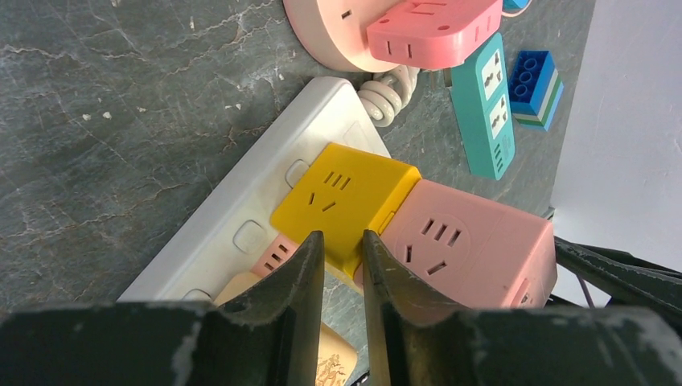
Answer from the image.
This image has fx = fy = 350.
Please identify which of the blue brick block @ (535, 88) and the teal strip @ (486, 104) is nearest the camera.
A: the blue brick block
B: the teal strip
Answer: B: the teal strip
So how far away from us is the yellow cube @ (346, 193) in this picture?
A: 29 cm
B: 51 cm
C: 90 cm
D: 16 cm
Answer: D: 16 cm
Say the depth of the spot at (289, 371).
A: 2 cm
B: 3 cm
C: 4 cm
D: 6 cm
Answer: D: 6 cm
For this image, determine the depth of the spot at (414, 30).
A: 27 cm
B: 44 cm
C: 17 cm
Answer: C: 17 cm
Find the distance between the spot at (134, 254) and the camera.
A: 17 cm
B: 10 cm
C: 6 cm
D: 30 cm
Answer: A: 17 cm
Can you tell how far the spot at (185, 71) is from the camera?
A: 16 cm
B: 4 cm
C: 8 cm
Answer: A: 16 cm
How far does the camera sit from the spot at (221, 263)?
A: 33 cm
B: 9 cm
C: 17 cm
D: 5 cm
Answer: C: 17 cm
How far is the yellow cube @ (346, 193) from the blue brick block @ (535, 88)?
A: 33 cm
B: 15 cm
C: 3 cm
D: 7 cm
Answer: A: 33 cm
